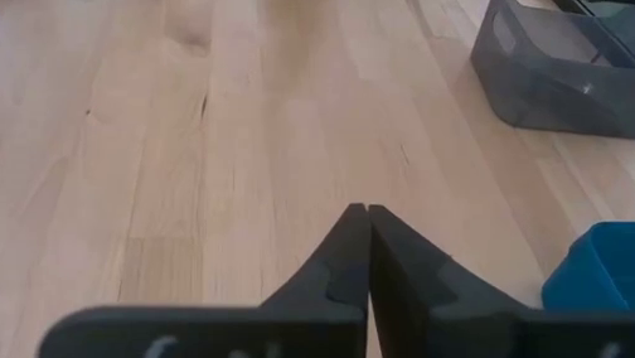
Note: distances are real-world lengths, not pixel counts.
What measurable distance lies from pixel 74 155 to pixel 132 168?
0.140 ft

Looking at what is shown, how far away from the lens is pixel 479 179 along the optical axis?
34.0cm

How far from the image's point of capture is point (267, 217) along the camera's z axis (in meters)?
0.289

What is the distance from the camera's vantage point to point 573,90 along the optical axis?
1.146 feet

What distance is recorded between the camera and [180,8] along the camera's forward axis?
430 mm

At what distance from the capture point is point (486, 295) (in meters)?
0.063

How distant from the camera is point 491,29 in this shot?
396mm

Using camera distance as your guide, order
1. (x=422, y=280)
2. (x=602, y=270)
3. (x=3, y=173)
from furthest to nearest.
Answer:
(x=3, y=173) → (x=602, y=270) → (x=422, y=280)

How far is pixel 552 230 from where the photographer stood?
1.044 feet

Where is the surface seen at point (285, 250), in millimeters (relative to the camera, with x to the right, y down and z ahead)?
(-21, 47, 275)

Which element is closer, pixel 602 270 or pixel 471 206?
pixel 602 270

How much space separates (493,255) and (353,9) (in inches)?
12.90

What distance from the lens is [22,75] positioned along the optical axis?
0.338 metres

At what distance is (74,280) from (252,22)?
30.5 cm

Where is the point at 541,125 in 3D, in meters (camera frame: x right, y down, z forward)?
(0.215, -0.052, 0.384)

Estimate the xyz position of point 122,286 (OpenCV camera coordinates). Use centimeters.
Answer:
(-11.4, 6.3, 24.5)

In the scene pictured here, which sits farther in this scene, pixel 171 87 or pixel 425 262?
pixel 171 87

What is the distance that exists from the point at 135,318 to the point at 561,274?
0.288 metres

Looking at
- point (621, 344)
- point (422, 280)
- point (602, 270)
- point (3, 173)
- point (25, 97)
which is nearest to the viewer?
point (621, 344)

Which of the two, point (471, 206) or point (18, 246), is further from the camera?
point (471, 206)

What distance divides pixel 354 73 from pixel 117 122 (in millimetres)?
218

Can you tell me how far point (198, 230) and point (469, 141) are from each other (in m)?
0.245

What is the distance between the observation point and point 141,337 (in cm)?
3.4
